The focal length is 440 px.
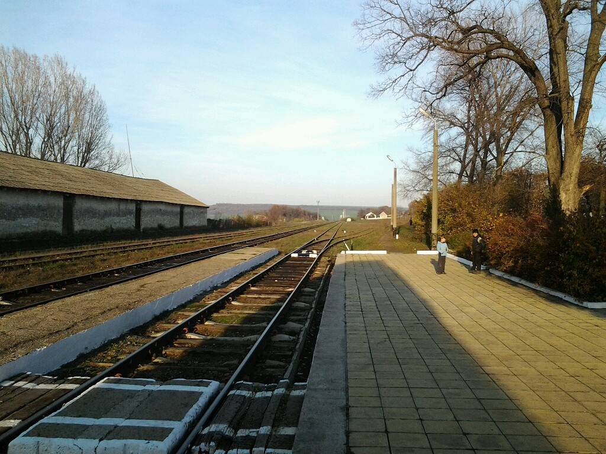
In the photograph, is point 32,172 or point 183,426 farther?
point 32,172

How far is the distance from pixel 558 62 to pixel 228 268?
11.3 metres

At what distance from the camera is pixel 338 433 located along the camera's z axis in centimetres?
383

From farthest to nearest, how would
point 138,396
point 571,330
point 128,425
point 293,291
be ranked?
point 293,291
point 571,330
point 138,396
point 128,425

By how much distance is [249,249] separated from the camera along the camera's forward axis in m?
21.7

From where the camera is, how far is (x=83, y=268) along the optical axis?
46.6ft

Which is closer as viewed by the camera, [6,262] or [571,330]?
[571,330]

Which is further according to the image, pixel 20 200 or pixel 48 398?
pixel 20 200

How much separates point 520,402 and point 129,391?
4004 mm

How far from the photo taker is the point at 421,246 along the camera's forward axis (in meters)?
29.4

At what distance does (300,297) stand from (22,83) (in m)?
39.5

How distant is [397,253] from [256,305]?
1483cm

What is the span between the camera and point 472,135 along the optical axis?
26.8 metres

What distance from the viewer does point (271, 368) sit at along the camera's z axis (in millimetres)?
6020

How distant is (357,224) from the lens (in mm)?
71500

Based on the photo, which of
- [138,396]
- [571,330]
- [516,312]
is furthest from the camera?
[516,312]

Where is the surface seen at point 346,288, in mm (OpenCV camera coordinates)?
(1135, 1613, 11594)

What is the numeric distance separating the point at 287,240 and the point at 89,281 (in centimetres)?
2044

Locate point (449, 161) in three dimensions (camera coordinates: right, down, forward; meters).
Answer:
(10.59, -4.77, 32.12)

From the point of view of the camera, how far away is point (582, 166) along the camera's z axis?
25.9 m

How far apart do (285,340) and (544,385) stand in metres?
3.86

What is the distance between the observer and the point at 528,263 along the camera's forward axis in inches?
458

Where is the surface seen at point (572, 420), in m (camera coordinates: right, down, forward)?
(2.46, 1.76, 4.05)
